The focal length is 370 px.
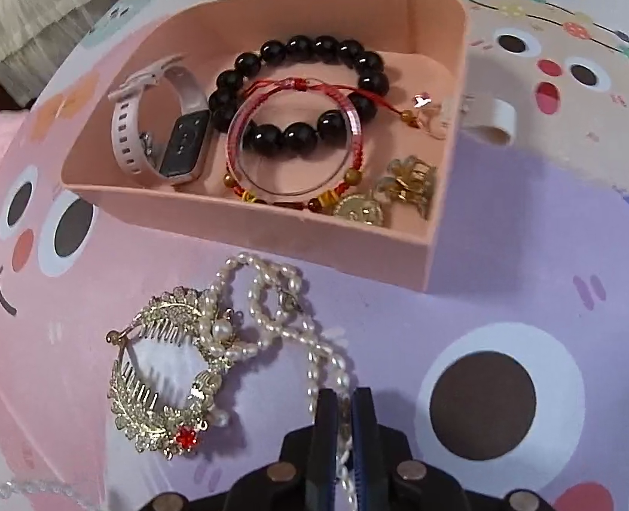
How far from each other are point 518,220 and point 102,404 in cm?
21.2

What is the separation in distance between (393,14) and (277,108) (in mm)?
77

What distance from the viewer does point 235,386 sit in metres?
0.137

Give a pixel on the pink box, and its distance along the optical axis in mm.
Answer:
(381, 256), 108 mm

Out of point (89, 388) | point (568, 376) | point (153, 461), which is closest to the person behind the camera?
point (568, 376)

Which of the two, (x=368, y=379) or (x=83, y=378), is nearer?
(x=368, y=379)

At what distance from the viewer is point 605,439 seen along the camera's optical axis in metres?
0.092

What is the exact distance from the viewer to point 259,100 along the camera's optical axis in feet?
0.507

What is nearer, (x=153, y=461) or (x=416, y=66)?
(x=153, y=461)

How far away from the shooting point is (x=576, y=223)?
0.124 m

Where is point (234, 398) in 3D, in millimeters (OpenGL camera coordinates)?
(-33, -56, -136)

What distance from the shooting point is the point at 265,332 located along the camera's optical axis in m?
0.139

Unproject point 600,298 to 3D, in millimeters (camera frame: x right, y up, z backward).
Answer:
(112, -13, -112)

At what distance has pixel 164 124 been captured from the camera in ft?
0.636

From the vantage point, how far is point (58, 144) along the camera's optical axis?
24.7cm

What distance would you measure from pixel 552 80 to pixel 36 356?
34.3 cm

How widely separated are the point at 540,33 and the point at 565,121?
0.078 m

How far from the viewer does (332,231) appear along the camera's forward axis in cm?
10.2
